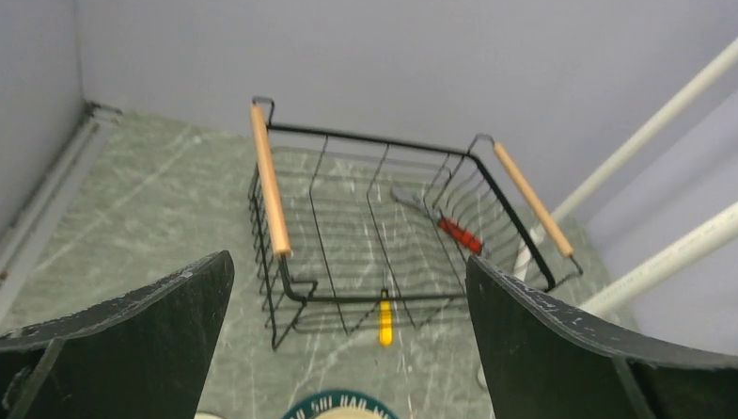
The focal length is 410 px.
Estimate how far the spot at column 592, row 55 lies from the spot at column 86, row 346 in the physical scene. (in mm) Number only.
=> 902
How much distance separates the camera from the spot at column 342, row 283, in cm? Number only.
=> 66
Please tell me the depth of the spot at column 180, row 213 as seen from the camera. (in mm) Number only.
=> 633
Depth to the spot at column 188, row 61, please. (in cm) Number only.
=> 70
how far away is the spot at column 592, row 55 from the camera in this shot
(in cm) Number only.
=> 77
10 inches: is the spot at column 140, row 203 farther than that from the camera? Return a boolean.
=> True
